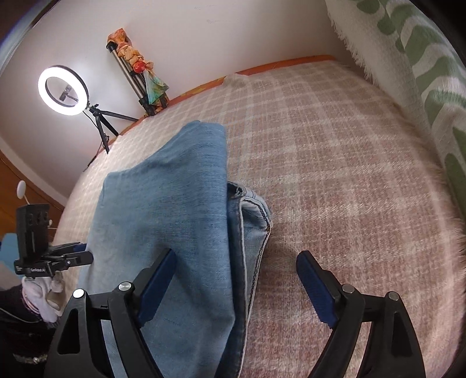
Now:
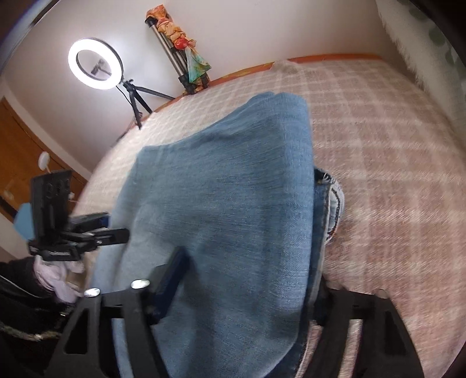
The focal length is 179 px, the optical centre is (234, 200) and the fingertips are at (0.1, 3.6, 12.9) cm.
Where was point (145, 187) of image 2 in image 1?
[110, 210]
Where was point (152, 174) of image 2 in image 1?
[115, 197]
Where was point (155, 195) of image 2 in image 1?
[117, 216]
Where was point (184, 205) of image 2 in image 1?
[138, 222]
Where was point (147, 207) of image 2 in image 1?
[112, 227]
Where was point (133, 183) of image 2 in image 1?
[101, 207]
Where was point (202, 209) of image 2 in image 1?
[149, 224]
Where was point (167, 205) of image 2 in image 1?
[126, 223]
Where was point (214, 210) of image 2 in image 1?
[158, 224]
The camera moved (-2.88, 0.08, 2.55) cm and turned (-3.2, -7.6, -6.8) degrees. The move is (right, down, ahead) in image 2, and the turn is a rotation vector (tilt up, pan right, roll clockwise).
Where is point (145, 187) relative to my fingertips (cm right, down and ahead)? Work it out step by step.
Same point in image 1: (110, 210)
Lens distortion: too large to triangulate
Depth by eye ≈ 18.7 cm
Right of the camera ≈ -10.2 cm
Down from the camera ≈ -1.5 cm
From the fingertips = (right, down, depth) - fingertips = (-10.2, -1.5, 18.7) - (0.1, 3.6, 12.9) = (-10.3, -5.1, 5.8) cm
Would the fingertips close on that exact spot? no
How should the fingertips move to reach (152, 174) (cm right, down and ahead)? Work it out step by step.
Same point in image 1: (115, 197)
Lens distortion: too large to triangulate
Depth by eye ≈ 18.7 cm
Right of the camera ≈ -9.2 cm
Down from the camera ≈ -3.1 cm
From the fingertips = (right, down, depth) - fingertips = (-9.2, -3.1, 18.7) - (0.1, 3.6, 12.9) = (-9.3, -6.7, 5.8) cm
Would the fingertips close on that exact spot? no
